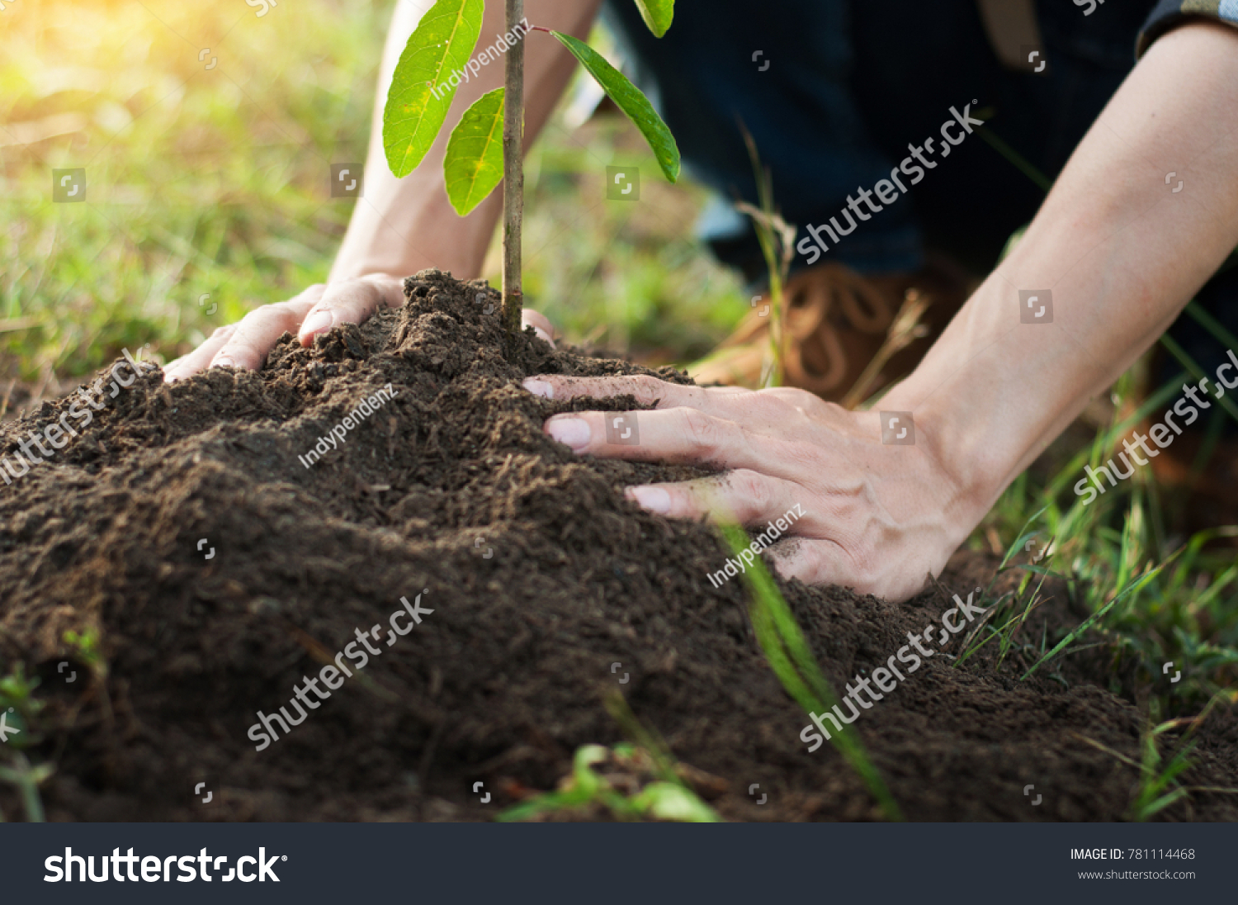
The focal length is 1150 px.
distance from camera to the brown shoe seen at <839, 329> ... 65.2 centimetres.
